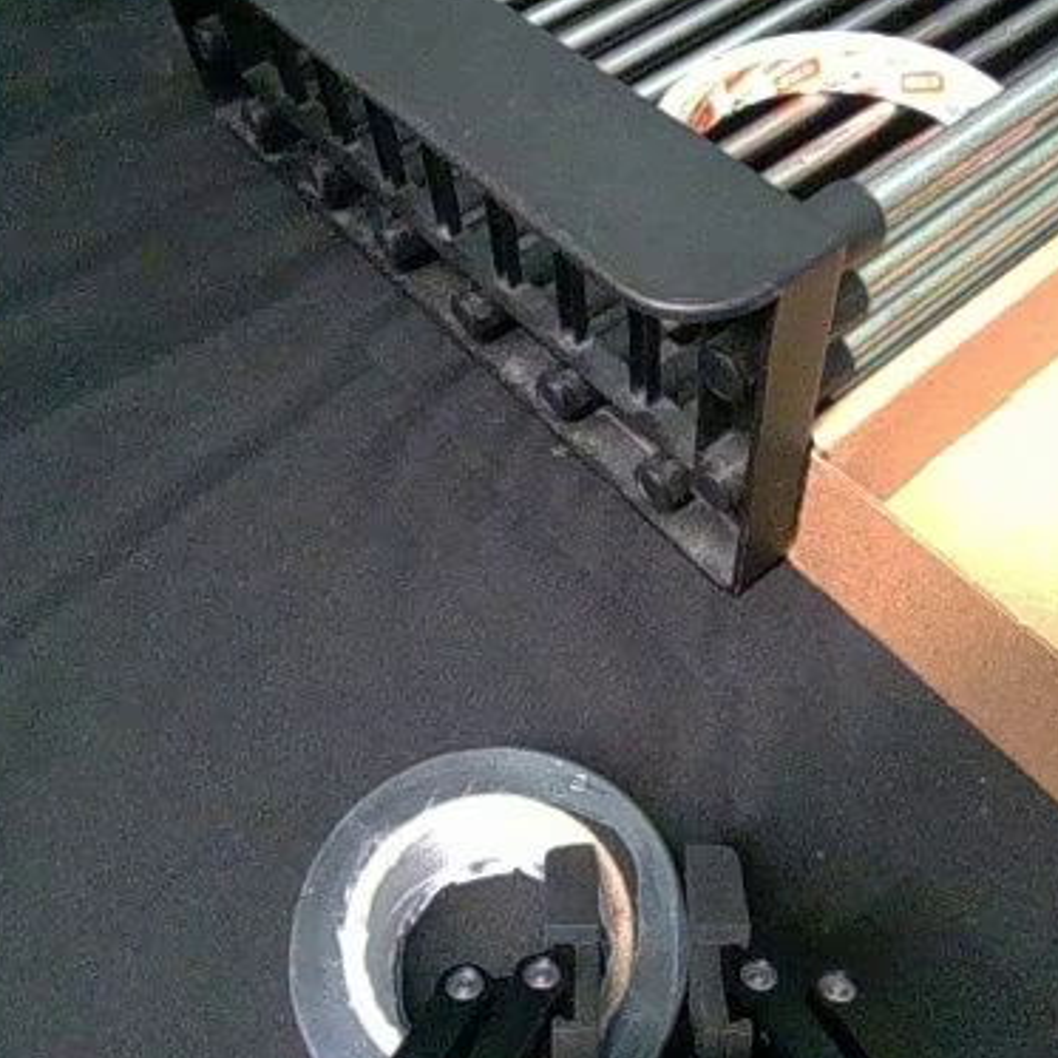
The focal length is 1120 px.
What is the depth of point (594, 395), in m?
0.241
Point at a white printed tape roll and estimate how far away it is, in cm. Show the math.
Location: (909, 72)
Edges: (672, 85), (984, 74)
Size in pixels = √((984 - 672)² + (85 - 74)²) = 312 px
Real size ≈ 7.6 cm
Distance = focal length × real size / size in pixels = 1120 × 7.6 / 312 = 27.3 cm
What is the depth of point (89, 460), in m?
0.252
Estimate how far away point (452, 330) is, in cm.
26.2
